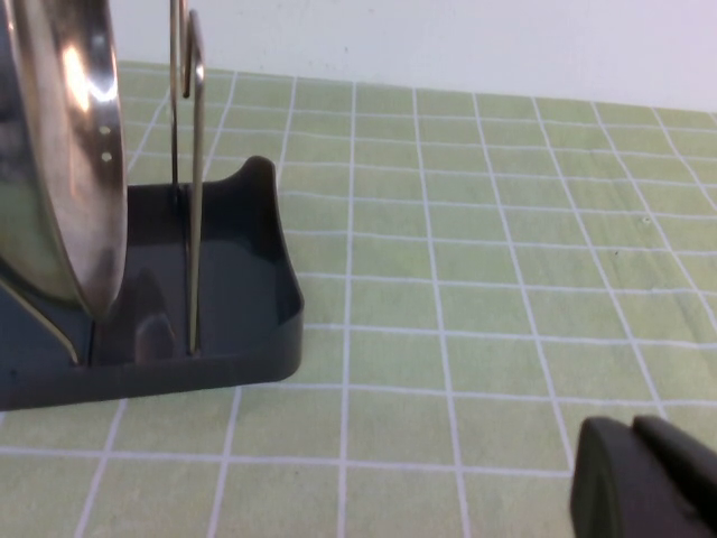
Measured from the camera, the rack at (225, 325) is 36.6cm away.
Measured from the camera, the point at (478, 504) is 30.6cm away.
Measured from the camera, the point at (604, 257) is 45.0cm away.
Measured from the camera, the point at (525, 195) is 49.9cm away.
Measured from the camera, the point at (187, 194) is 43.8cm away.
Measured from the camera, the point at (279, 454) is 31.5cm away.
